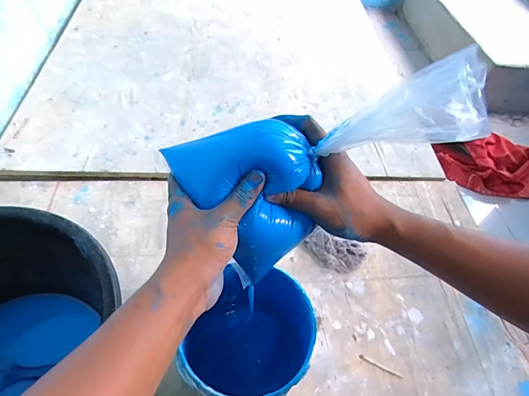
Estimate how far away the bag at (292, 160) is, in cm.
34.5
